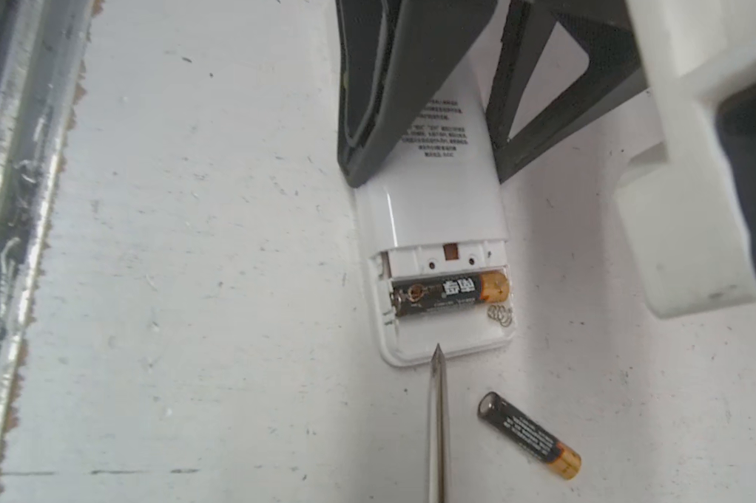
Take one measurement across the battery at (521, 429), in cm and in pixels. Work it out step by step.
True size ≈ 4.5 cm
Endpoints: (480, 400), (578, 470)
Size in pixels = √((578 - 480)² + (470 - 400)²) = 120 px
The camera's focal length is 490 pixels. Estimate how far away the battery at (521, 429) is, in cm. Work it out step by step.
Depth = focal length × true size / size in pixels = 490 × 4.5 / 120 = 18.4 cm
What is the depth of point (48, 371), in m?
0.126
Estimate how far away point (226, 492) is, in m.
0.136
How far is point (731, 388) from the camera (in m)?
0.237
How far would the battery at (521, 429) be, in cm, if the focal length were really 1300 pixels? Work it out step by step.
Depth = focal length × true size / size in pixels = 1300 × 4.5 / 120 = 48.8 cm
